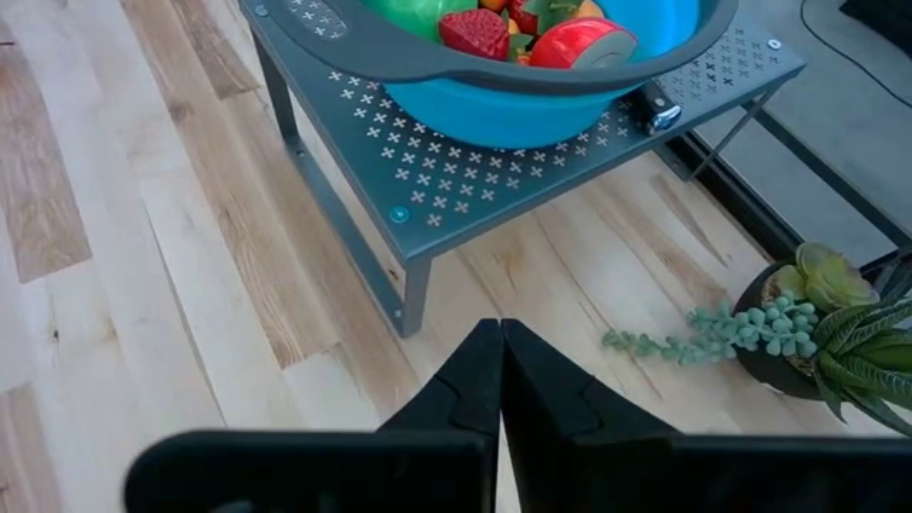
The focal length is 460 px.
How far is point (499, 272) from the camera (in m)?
0.374
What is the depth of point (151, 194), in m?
0.371
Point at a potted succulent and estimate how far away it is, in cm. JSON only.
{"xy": [808, 332], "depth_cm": 29.3}
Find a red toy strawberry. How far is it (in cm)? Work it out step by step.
Pixel: (473, 29)
Endpoints: (439, 24), (507, 37)
Span in the image = √((507 - 439)² + (37 - 24)²) = 69 px
True span ≈ 3.4 cm
Depth = focal length · true span / span in the image = 460 · 3.4 / 69 = 22.7 cm
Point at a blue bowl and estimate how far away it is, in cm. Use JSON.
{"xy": [489, 118], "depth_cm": 21.1}
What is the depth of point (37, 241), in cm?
34.2
